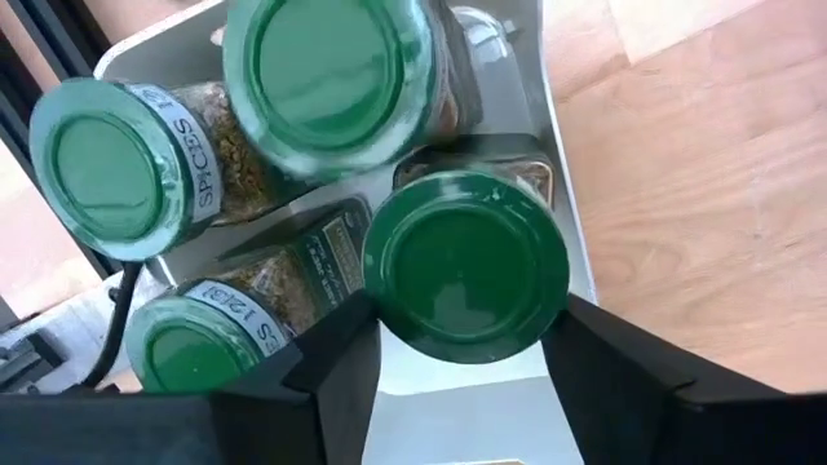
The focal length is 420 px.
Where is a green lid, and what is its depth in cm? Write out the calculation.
Position in the image: (389, 304)
Endpoints: (421, 178), (510, 356)
Apparent size = √((510 - 421)² + (356 - 178)²) = 199 px
Real size ≈ 4.2 cm
Distance = focal length × real size / apparent size = 420 × 4.2 / 199 = 8.9 cm
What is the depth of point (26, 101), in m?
0.21
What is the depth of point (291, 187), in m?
0.14
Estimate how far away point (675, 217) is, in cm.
18.1
